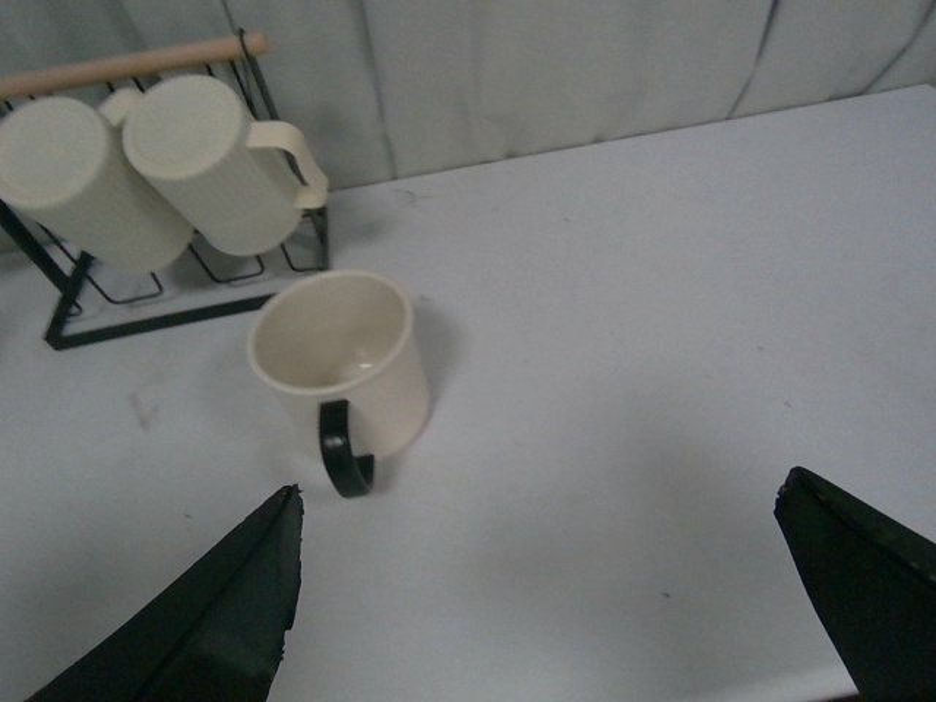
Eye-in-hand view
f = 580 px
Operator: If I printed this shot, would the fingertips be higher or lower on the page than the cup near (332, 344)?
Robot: In the shot, the fingertips appear lower than the cup near (332, 344).
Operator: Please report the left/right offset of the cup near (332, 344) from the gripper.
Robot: Lining my fingers up with the cup near (332, 344) takes a sideways move of 10.2 cm to the left.
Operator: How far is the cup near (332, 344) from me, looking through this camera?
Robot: As far as I can tell, the cup near (332, 344) is 39.7 cm from the camera.
